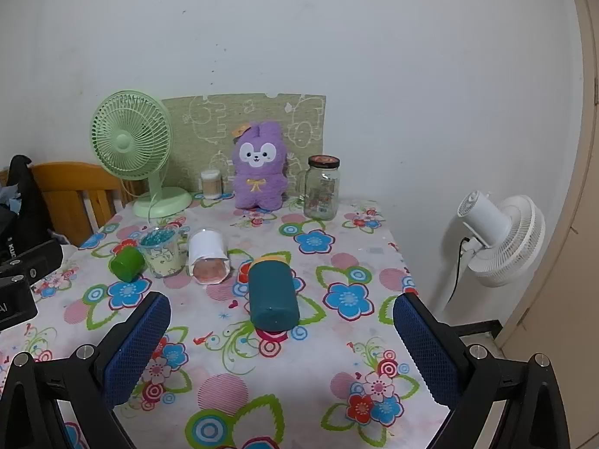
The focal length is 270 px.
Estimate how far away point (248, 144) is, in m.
0.65
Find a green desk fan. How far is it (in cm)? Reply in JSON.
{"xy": [131, 134], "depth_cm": 49.9}
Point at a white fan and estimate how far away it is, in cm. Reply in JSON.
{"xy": [508, 230], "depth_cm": 53.9}
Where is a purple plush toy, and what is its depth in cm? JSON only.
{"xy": [261, 183], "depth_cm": 64.9}
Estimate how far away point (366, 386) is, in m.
0.26
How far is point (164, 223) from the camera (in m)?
0.61
